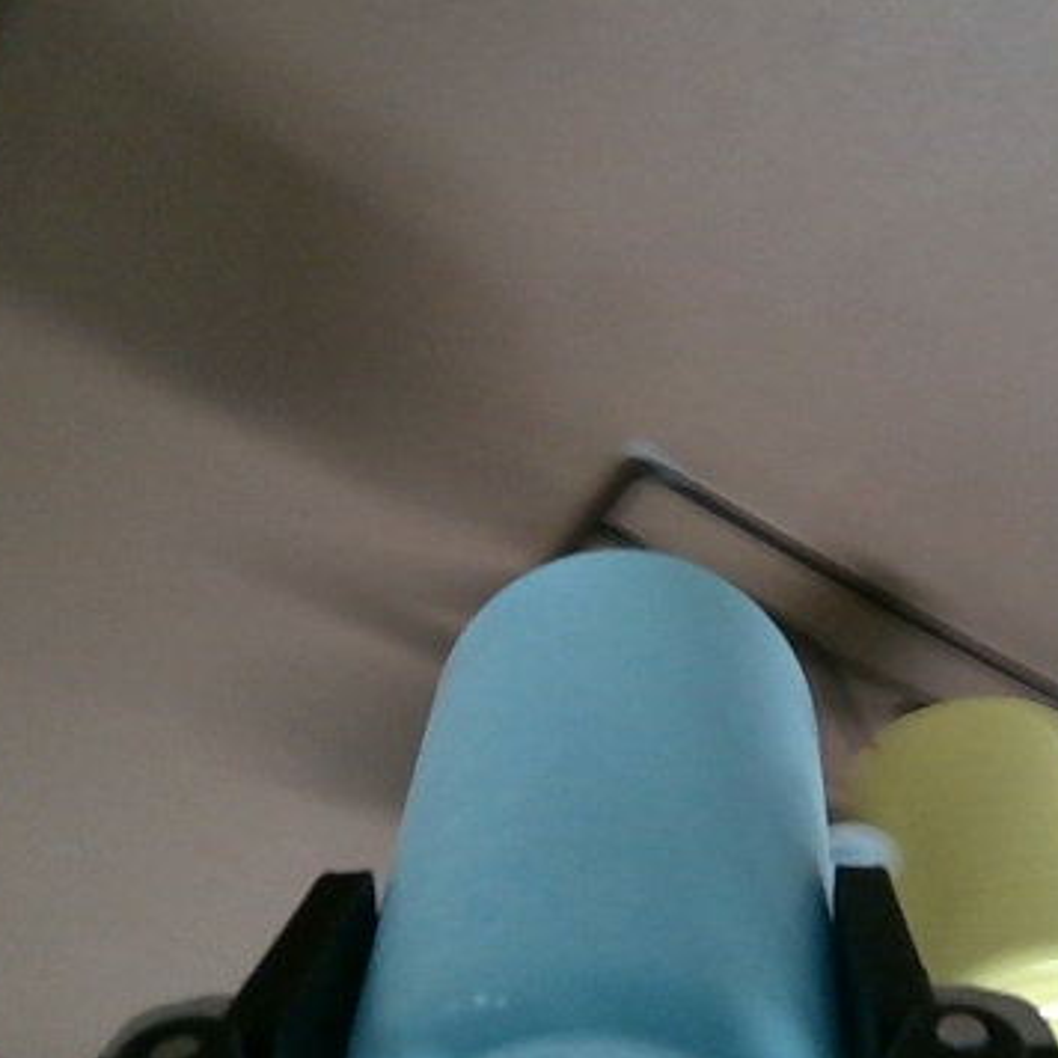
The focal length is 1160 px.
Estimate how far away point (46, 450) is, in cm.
35.7
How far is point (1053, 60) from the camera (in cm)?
34.2
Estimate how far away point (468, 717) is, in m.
0.166
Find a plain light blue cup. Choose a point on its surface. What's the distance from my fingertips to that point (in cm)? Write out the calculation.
Where the fingertips would meet: pixel (605, 918), depth: about 16.4 cm
Plain light blue cup: pixel (598, 1003), depth: about 11.7 cm
Forward = object depth - fingertip depth = 11.7 - 16.4 = -4.7 cm
Right of the fingertips: about 0.2 cm
Down from the fingertips: about -0.9 cm
Total distance = sqrt(forward^2 + right^2 + down^2) = sqrt((-4.7)^2 + 0.2^2 + (-0.9)^2) = 4.8 cm
